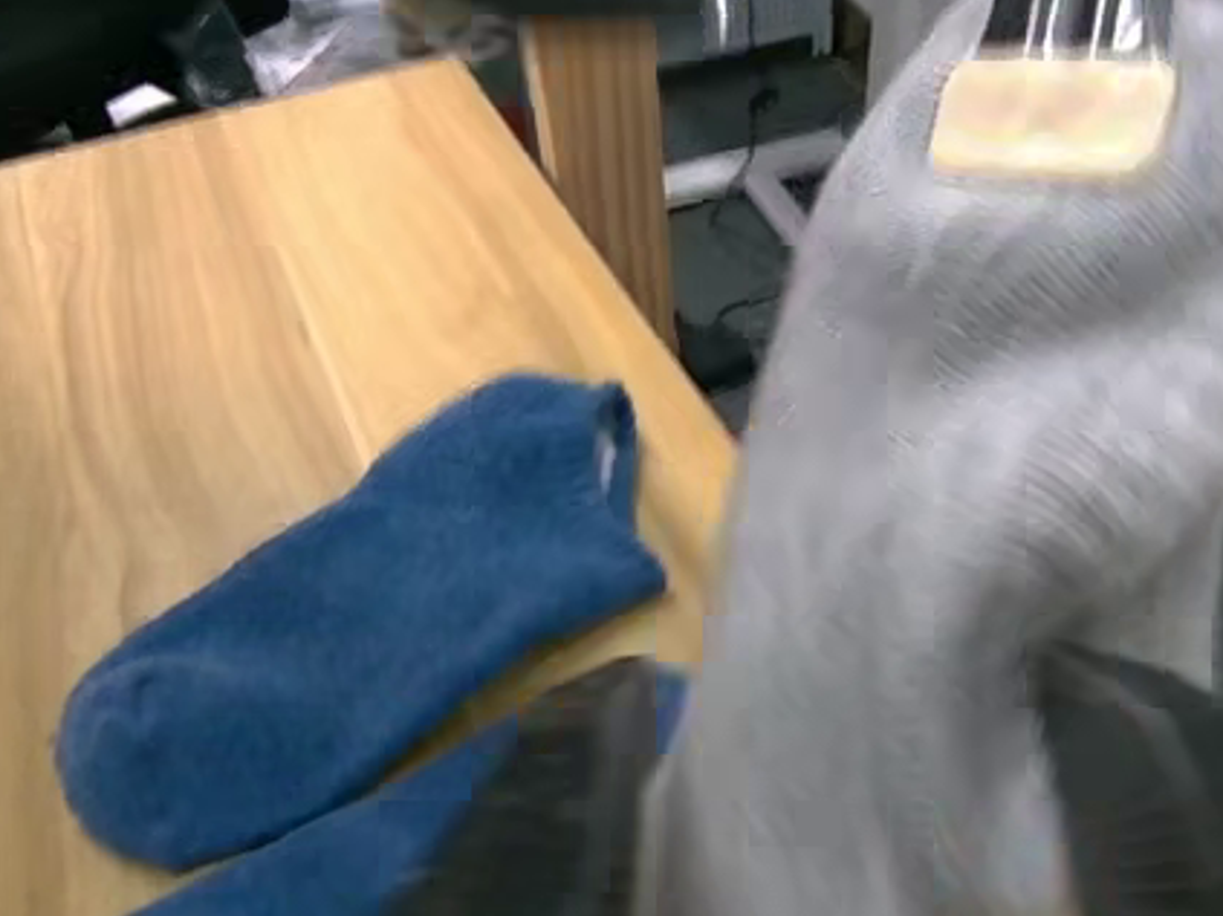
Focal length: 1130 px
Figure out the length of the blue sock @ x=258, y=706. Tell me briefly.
I make the blue sock @ x=258, y=706 about 16.7 centimeters.
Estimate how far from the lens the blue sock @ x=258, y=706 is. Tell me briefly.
I'd estimate 26.8 centimeters.
